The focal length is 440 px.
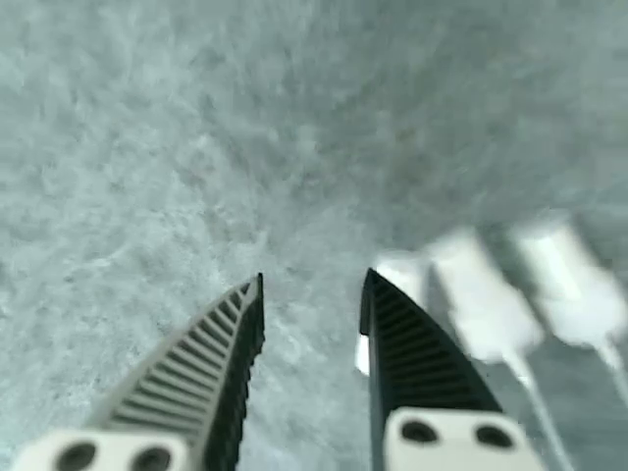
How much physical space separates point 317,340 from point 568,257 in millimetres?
85

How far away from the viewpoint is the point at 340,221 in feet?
0.484

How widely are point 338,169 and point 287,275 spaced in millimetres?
40

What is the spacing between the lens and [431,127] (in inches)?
5.43

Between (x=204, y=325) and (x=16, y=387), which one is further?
(x=16, y=387)

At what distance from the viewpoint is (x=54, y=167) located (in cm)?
15.2

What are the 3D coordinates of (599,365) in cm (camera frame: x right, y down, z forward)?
(9.9, 4.3, 15.3)

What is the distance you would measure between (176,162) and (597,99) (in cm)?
13.2

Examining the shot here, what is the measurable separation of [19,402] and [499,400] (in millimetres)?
184

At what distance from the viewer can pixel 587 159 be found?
13.7 centimetres

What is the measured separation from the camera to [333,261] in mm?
151

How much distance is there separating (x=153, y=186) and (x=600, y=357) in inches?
6.43

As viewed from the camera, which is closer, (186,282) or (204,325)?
(204,325)

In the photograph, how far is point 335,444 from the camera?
16.7 cm

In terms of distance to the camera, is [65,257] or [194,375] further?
[65,257]

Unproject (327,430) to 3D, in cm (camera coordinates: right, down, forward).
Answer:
(0.5, 7.1, 16.6)

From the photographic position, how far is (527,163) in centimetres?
13.8

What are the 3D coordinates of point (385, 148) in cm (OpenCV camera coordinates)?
(2.3, -2.9, 14.1)

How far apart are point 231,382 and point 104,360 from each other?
9.7 centimetres

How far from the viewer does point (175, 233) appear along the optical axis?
0.503ft

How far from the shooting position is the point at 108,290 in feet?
0.529
